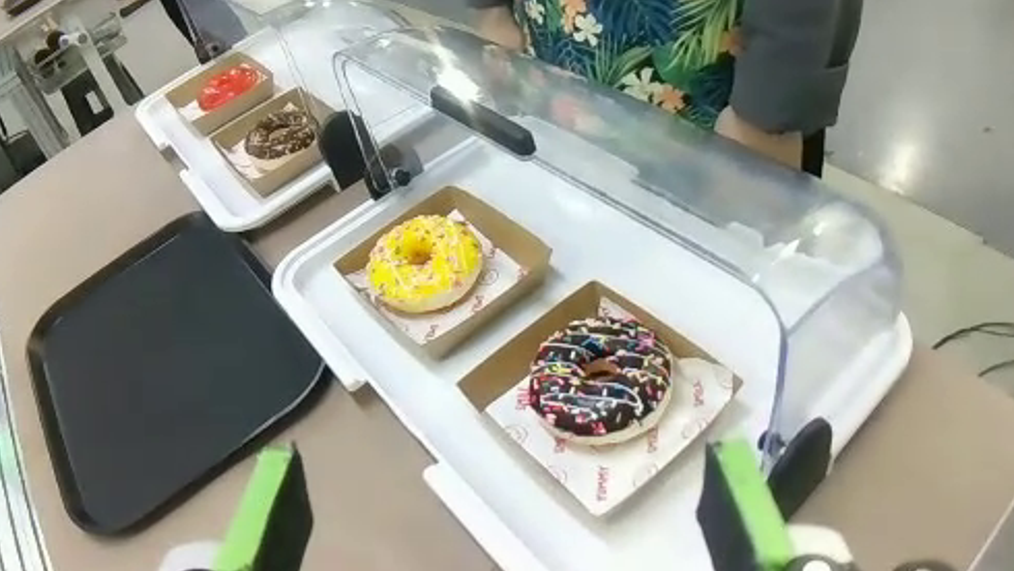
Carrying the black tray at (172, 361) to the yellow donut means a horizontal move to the right in the frame.
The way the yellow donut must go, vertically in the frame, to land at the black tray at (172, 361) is down.
